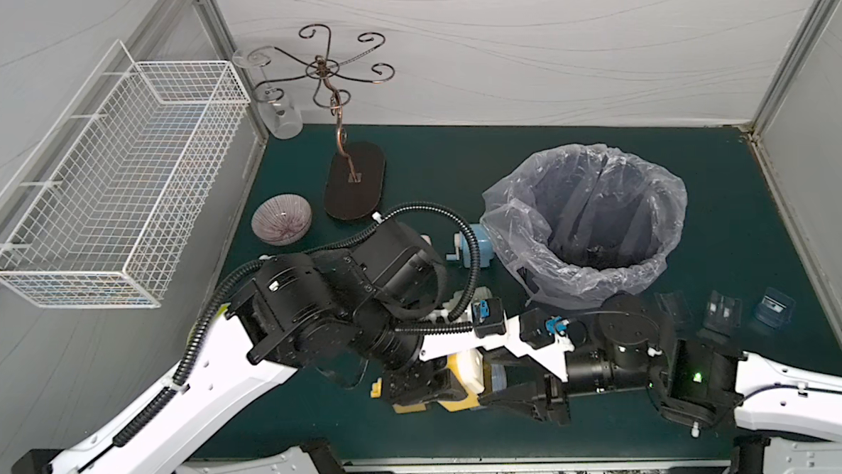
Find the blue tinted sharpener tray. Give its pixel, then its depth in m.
(774, 303), 0.949 m
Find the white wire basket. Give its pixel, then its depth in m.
(105, 212), 0.697 m
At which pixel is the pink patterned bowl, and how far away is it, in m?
(280, 219), 1.047 m
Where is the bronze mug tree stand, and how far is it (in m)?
(356, 172), 1.113 m
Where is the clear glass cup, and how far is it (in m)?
(275, 110), 0.987 m
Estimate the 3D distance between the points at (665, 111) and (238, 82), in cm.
92.4
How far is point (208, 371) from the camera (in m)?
0.399
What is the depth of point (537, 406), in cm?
56.6
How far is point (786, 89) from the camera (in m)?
1.152
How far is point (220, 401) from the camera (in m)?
0.391
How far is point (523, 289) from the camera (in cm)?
75.3
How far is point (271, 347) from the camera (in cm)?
39.1
